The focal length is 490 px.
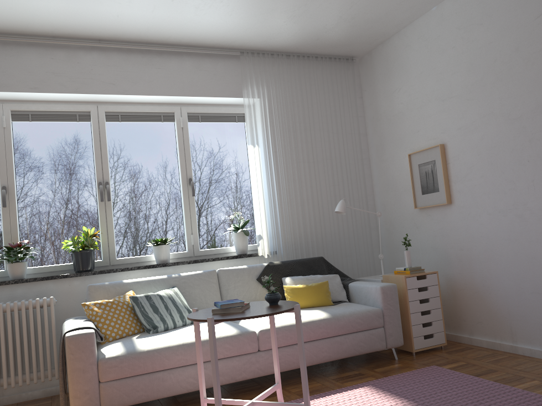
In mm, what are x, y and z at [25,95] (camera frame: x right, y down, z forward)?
(-2048, -894, 4121)

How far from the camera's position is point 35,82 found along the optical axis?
408cm

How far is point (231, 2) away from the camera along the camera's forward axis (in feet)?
12.6

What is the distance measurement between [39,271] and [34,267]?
5 centimetres

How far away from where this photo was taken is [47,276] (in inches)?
156

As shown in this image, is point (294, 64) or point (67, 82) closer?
point (67, 82)

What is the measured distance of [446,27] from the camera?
4164 mm

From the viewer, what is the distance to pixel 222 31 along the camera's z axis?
433cm

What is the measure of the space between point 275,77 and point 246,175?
1.02m

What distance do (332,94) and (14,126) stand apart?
2993 mm

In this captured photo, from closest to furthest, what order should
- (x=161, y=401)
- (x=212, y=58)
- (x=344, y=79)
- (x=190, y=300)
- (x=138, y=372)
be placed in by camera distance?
(x=138, y=372) < (x=161, y=401) < (x=190, y=300) < (x=212, y=58) < (x=344, y=79)

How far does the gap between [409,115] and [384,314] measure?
1940 mm

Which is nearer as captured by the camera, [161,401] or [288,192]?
[161,401]

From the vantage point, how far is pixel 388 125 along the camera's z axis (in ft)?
16.3

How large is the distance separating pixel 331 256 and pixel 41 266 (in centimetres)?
264

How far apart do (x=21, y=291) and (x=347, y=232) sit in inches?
118

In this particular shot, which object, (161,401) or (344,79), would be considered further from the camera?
(344,79)

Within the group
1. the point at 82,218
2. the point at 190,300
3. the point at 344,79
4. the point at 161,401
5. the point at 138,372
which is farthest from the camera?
the point at 344,79

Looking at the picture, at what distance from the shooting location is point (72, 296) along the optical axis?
4.00 meters

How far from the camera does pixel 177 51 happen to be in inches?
178

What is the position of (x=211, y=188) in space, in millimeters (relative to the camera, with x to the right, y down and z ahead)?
(-582, -138, 4830)

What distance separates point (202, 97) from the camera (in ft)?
15.2

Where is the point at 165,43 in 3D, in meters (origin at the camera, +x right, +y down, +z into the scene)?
(-0.96, -1.44, 4.47)
